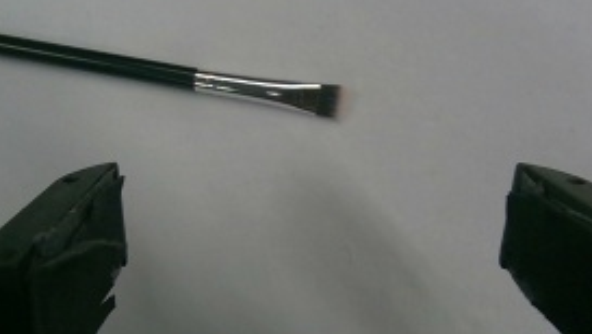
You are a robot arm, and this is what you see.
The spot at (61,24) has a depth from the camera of 15.8 centimeters.
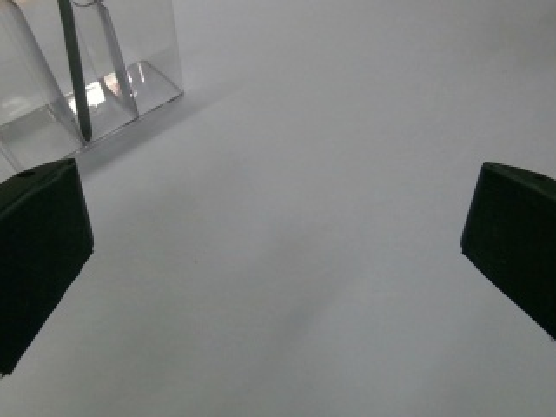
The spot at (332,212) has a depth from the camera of 23.2 centimeters.
